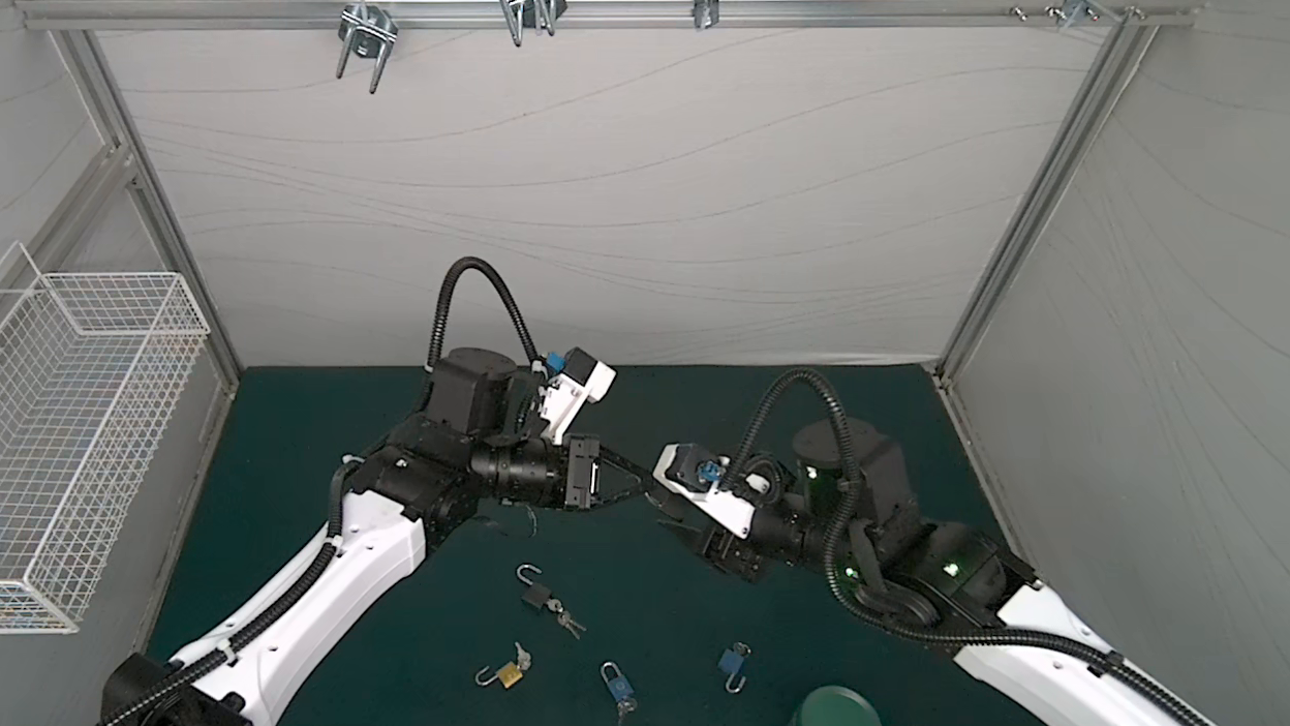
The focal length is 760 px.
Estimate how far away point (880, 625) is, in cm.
50.0
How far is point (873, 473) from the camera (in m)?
0.502
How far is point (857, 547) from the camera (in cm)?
52.7
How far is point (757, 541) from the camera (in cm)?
61.6
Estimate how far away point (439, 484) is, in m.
0.573
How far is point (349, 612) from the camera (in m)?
0.514
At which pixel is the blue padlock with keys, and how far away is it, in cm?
(621, 691), 89.4 cm
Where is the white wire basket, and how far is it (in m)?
(1, 480), 0.699 m
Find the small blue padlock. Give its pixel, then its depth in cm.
(732, 660), 92.3 cm
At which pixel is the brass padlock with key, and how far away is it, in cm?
(513, 673), 90.6 cm
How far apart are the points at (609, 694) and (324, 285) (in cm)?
67.6
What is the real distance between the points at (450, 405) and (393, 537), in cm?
12.1
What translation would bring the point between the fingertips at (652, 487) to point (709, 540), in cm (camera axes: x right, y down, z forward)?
3.9, 3.9, -7.7
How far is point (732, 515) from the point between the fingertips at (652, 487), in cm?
11.0
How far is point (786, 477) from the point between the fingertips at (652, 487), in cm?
12.4
